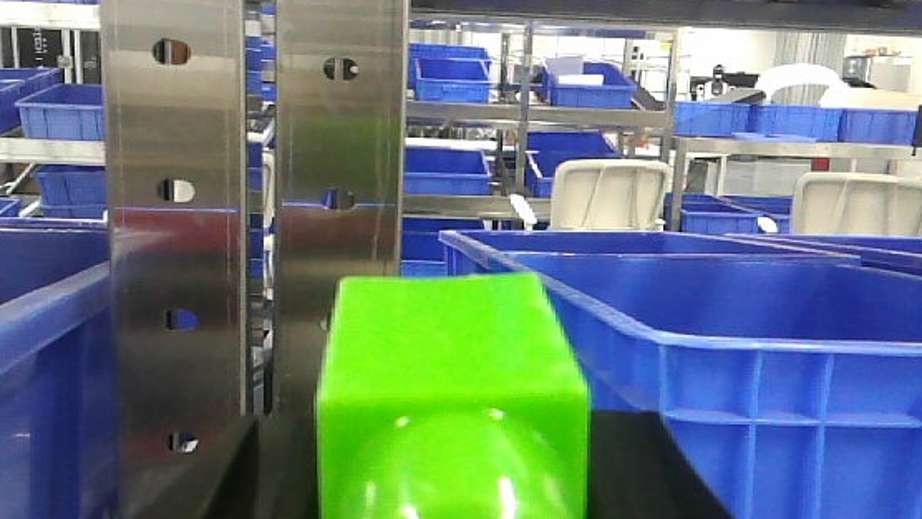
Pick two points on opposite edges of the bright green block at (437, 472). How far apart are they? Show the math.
Physical size ≈ 3.0 cm
Edges: (319, 477), (586, 468)
Size in pixels = sqrt((586 - 319)^2 + (477 - 468)^2) = 267 px
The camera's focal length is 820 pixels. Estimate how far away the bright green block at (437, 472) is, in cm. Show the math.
Depth = focal length * physical size / size in pixels = 820 * 3.0 / 267 = 9.2 cm
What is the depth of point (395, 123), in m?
0.28
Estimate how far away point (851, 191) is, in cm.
229.7
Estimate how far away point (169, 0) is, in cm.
25.6
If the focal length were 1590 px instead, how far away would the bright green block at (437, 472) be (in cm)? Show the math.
Depth = focal length * physical size / size in pixels = 1590 * 3.0 / 267 = 17.9 cm
